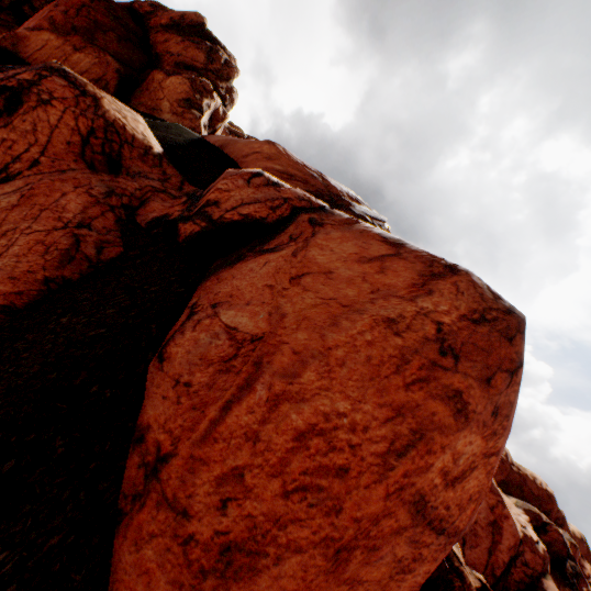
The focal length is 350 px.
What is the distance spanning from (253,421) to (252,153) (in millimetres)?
8257

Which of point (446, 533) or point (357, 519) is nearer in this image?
point (357, 519)

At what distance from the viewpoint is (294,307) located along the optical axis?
3.80 meters

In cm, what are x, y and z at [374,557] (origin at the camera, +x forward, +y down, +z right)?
(305, 234, 70)

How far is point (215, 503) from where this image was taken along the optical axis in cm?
284

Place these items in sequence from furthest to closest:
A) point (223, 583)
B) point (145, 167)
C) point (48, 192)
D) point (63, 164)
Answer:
point (145, 167), point (63, 164), point (48, 192), point (223, 583)

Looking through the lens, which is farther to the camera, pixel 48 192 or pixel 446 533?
pixel 48 192

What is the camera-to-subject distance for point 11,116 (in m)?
6.25

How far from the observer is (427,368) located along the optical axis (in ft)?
10.7

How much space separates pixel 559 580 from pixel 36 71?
5278cm

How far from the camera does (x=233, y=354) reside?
3567 millimetres

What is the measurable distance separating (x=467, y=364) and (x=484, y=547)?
127 feet

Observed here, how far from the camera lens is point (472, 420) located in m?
3.32

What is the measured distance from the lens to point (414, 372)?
324cm

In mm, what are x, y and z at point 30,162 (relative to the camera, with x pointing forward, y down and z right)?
(5983, -2285, -4578)

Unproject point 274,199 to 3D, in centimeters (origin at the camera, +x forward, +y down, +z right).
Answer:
(565, -150, -35)

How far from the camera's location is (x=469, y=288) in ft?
12.0

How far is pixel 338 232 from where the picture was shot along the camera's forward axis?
4.91 meters

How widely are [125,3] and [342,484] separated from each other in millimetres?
29095

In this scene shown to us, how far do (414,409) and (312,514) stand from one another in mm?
1253

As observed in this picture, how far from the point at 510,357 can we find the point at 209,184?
643 cm

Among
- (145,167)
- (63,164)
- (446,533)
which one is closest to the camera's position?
(446,533)
